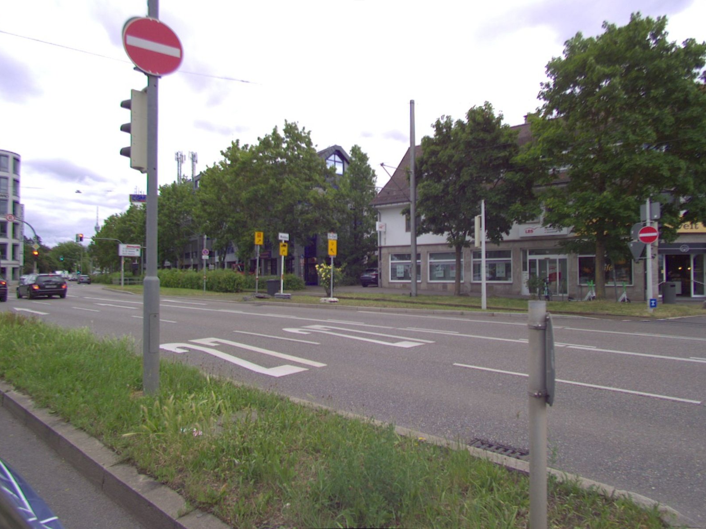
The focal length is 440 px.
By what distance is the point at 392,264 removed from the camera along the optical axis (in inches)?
1315

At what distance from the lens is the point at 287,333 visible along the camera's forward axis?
1051 cm

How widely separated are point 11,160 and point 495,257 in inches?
3044

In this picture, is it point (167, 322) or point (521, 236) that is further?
point (521, 236)

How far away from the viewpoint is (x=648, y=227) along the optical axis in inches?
599

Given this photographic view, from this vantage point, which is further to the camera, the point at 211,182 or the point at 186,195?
the point at 186,195

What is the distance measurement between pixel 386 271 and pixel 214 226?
78.0ft

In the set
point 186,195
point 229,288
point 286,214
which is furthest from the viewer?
point 186,195

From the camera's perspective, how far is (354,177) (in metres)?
42.0

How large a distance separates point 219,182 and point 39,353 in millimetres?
37865

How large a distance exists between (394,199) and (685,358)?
2646 centimetres

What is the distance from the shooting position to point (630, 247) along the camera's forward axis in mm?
18998

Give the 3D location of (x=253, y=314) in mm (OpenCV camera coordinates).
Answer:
(-3663, 1779, 16375)

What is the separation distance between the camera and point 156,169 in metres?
4.78

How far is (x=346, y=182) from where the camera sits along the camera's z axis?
126 ft

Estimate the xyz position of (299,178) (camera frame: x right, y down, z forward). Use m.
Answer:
(-4.31, -6.78, 35.67)

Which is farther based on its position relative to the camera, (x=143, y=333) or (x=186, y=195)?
(x=186, y=195)

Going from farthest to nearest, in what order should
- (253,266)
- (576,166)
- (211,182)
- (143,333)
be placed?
1. (253,266)
2. (211,182)
3. (576,166)
4. (143,333)

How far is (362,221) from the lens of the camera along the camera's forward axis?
132ft

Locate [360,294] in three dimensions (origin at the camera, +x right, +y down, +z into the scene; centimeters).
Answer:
(54, 201, 3009)

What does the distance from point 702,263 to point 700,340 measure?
1874 centimetres

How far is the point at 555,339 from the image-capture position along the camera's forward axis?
966 centimetres

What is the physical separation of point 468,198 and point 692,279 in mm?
13988
